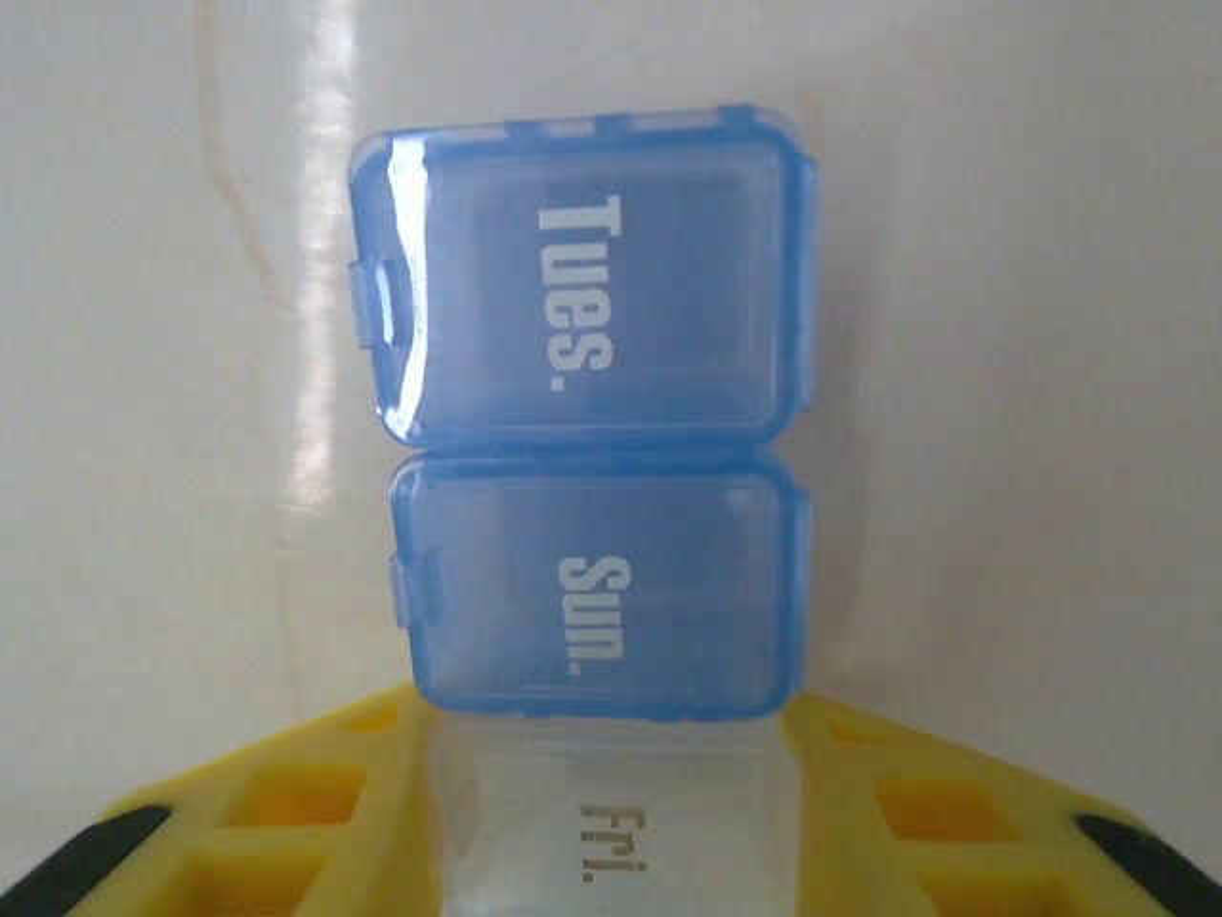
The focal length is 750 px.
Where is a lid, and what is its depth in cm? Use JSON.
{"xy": [592, 281], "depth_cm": 6.6}
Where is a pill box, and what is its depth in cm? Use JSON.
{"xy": [566, 816], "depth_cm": 8.3}
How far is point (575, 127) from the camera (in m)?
0.06
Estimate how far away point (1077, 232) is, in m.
0.08
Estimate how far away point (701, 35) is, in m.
0.08
